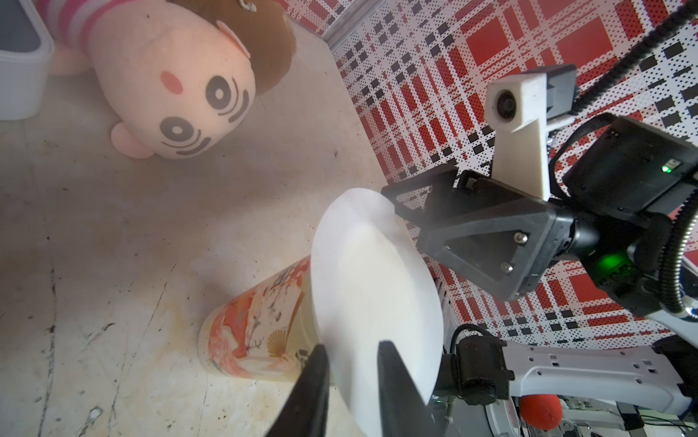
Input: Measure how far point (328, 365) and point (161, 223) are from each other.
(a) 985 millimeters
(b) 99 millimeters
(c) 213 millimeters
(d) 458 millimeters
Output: c
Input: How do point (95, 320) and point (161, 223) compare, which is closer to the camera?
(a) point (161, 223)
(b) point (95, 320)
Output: b
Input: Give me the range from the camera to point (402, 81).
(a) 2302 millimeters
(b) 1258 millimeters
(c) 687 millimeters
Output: c
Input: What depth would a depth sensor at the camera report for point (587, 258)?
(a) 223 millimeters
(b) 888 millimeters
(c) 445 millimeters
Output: a
